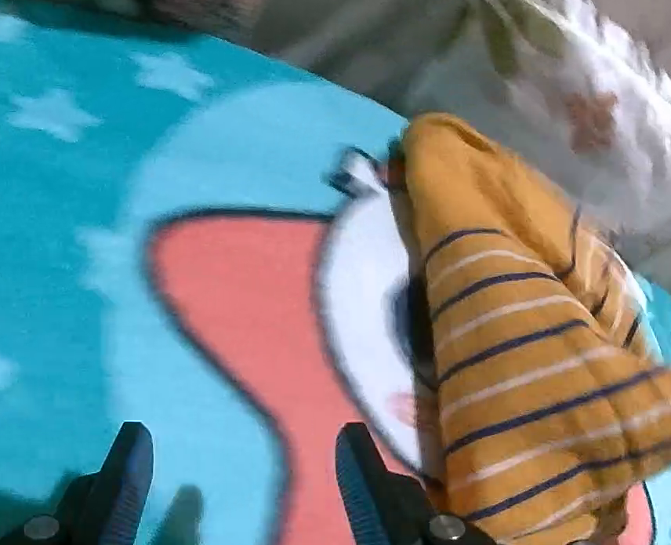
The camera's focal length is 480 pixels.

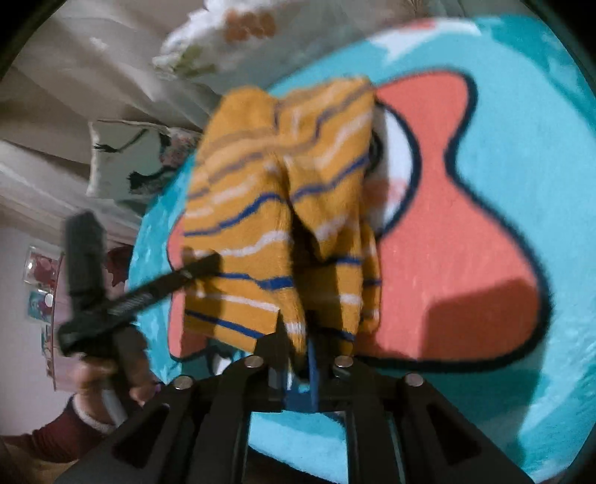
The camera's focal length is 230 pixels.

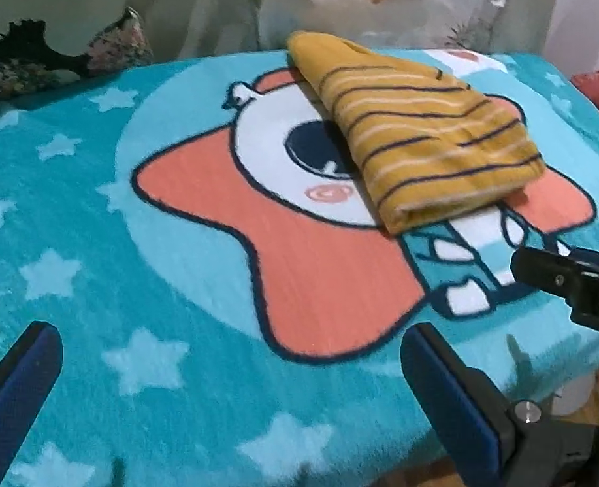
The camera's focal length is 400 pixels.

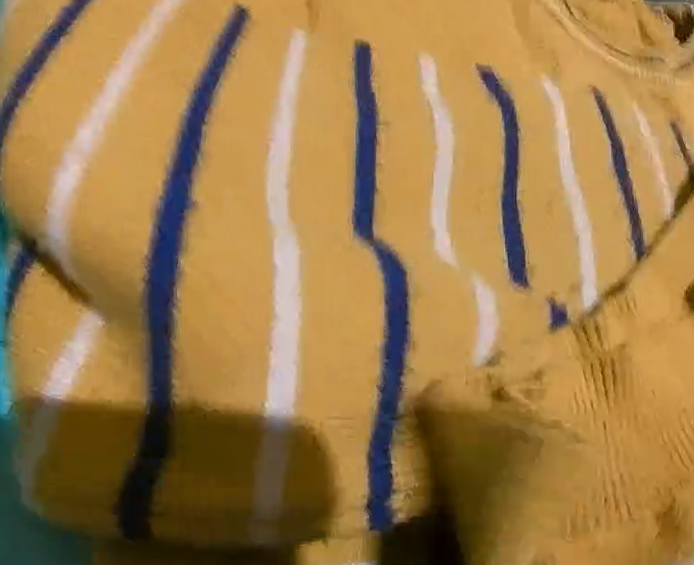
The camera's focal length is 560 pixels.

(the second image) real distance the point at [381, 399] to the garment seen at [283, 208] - 10.1 centimetres.
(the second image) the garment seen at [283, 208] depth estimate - 12.1 centimetres.
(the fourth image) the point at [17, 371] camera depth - 9.1 centimetres.
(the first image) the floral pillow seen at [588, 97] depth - 40.7 centimetres.
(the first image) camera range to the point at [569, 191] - 51.9 centimetres.
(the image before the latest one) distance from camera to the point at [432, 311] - 31.6 centimetres.
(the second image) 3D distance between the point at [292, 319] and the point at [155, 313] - 40.8 centimetres.
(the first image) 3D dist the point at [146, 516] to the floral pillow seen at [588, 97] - 48.9 centimetres.
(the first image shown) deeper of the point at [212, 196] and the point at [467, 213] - The point at [467, 213].
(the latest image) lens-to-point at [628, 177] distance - 17.0 centimetres.
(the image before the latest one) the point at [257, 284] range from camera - 31.3 centimetres.
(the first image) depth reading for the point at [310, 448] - 24.0 centimetres.
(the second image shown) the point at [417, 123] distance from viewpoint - 14.4 centimetres.
